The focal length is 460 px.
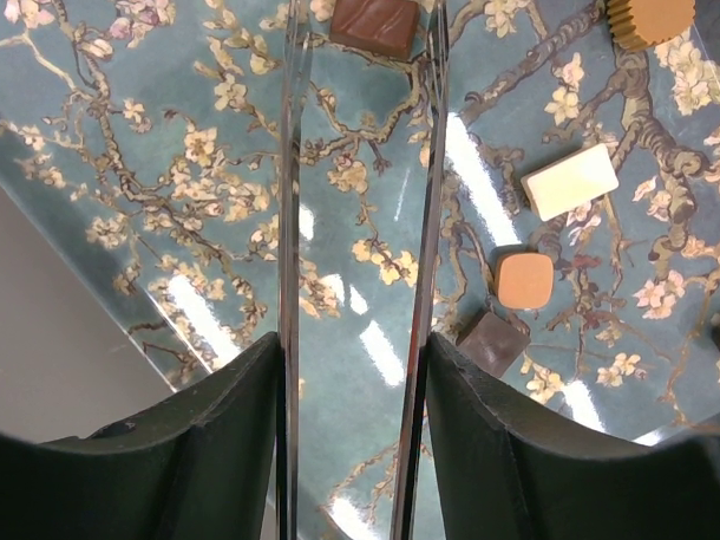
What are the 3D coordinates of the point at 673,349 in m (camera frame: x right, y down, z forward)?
(0.166, 0.042, 0.240)

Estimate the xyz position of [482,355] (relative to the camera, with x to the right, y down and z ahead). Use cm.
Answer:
(5.9, 4.1, 22.0)

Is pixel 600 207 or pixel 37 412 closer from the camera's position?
pixel 600 207

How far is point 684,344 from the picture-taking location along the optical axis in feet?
0.784

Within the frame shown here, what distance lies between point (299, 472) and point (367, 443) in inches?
1.73

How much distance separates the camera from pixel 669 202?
0.719 ft

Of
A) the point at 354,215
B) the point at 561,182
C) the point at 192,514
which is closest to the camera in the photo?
the point at 192,514

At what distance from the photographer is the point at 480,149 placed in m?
0.213

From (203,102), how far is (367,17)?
8.1 cm

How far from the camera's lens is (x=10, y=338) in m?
0.246

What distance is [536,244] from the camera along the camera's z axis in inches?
8.82

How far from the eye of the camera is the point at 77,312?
0.242 m

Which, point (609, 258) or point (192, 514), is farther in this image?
point (609, 258)

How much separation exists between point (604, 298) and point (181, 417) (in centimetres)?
21.7

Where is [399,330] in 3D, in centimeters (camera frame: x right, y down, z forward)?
(2.0, 3.1, 23.7)

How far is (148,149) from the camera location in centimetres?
21.6

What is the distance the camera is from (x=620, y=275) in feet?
0.750

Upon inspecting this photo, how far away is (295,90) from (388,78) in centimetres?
4.2

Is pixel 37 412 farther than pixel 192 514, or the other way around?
pixel 37 412

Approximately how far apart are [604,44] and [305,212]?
0.153 m

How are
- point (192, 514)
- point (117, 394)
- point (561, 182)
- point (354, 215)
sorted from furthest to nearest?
point (117, 394) > point (354, 215) > point (561, 182) > point (192, 514)

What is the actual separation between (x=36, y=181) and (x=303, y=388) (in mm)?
166

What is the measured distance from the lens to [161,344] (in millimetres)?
236
